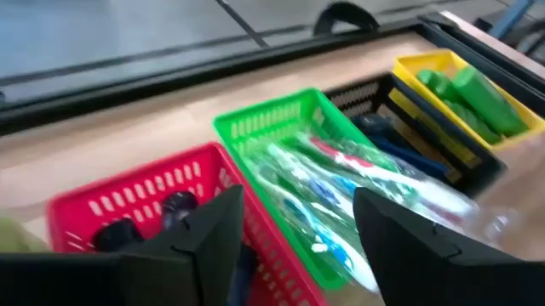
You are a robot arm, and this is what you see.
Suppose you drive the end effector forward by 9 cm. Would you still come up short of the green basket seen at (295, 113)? yes
